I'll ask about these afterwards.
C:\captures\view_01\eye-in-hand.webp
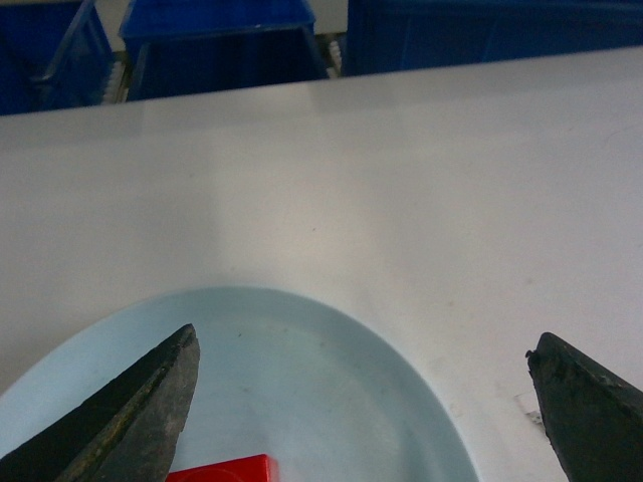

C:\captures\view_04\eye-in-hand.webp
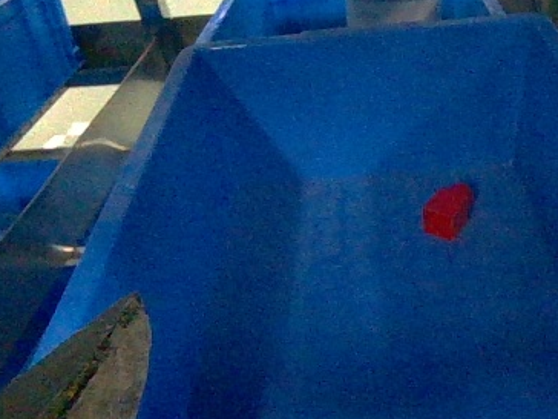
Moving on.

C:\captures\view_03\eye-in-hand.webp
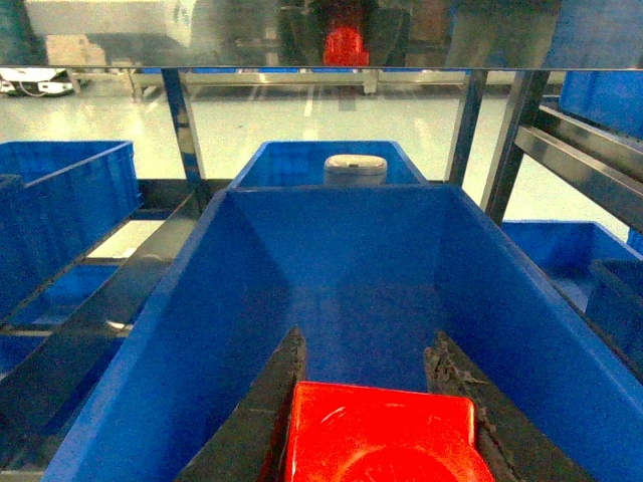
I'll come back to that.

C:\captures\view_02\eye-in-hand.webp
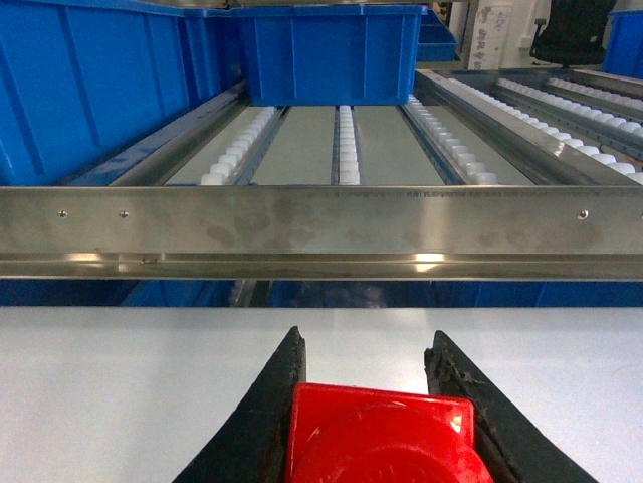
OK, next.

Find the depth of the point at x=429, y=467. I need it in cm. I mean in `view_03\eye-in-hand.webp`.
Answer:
6.1
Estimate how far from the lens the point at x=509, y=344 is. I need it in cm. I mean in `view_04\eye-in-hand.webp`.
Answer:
48.0
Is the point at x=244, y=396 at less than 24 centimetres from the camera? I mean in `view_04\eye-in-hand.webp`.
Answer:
no
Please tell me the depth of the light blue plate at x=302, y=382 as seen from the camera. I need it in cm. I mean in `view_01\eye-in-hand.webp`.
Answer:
16.3
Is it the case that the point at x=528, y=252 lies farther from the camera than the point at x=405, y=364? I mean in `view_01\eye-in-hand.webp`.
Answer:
yes
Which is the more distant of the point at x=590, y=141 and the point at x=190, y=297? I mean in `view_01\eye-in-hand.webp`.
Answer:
point at x=590, y=141
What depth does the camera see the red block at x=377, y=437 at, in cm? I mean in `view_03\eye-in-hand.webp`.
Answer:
6.4
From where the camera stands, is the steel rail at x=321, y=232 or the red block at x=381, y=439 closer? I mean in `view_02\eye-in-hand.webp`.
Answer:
red block
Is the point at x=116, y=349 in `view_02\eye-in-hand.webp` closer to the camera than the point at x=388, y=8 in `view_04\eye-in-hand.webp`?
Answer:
yes
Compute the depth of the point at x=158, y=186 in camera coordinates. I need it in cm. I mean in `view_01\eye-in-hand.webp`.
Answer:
22.5
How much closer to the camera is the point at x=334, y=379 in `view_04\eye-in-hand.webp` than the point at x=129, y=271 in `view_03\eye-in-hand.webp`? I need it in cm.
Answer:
17.6
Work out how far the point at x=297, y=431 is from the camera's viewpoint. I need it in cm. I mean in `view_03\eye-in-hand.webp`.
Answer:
7.6
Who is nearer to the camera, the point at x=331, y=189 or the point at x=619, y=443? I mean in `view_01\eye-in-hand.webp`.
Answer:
point at x=619, y=443
